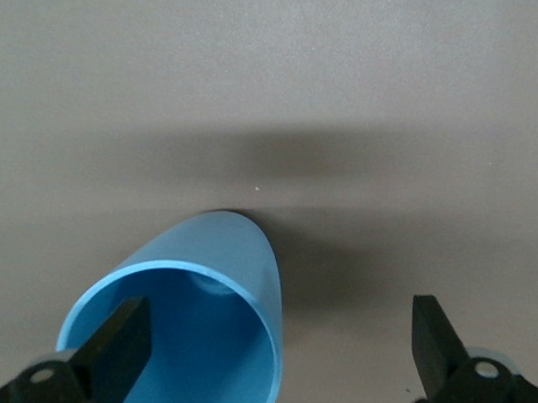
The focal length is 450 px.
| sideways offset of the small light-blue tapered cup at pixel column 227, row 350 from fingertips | Left 0.032 m |
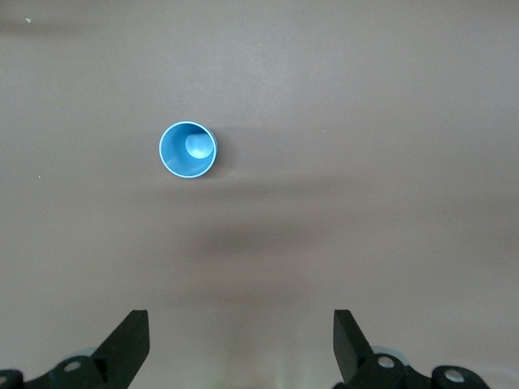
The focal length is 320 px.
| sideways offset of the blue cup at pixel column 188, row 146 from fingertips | Left 0.117 m |
